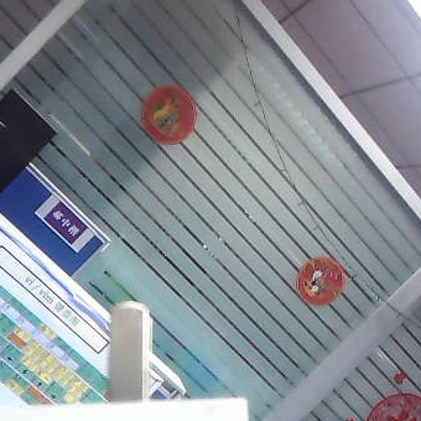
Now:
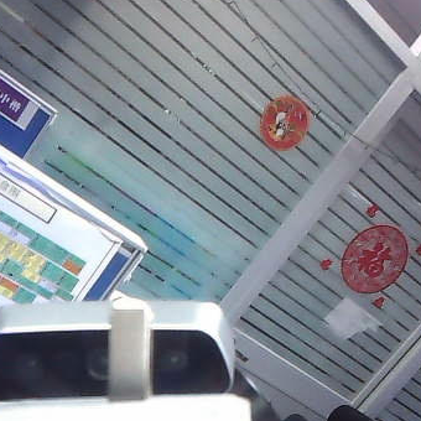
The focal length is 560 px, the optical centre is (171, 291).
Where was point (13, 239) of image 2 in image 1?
[63, 363]
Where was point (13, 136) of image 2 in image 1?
[66, 257]
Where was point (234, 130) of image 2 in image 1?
[272, 280]
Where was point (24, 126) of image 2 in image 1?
[77, 249]
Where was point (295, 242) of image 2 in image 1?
[319, 396]
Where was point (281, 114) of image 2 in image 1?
[318, 272]
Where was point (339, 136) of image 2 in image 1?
[372, 301]
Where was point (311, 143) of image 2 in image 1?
[344, 302]
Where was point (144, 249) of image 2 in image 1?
[182, 390]
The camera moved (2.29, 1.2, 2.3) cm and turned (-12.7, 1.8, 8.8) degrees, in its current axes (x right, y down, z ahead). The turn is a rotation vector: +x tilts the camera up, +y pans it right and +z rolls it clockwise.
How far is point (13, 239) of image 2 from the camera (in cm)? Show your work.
Match in image 1: (63, 363)
Lens distortion: small
Without the rotation = (63, 363) rotated by (12.7, -1.8, -8.8) degrees = (48, 256)
Parallax in x = 48 - 13 = 35 px
Pixels from centre = 48 - 171 = -123 px
Depth = (focal length * move right - pixels from centre * move ahead) / parallax = (560 * 2.29 - (-123) * 2.3) / 35 = (1282.4 - (-282.9)) / 35 = 1565.3 / 35 = 44.7 cm
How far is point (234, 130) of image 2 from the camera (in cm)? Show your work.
Match in image 1: (272, 280)
Lens distortion: small
Without the rotation = (272, 280) rotated by (12.7, -1.8, -8.8) degrees = (244, 139)
Parallax in x = 244 - 234 = 10 px
Pixels from centre = 244 - 171 = 73 px
Depth = (focal length * move right - pixels from centre * move ahead) / parallax = (560 * 2.29 - 73 * 2.3) / 10 = (1282.4 - 167.9) / 10 = 1114.5 / 10 = 111.5 cm
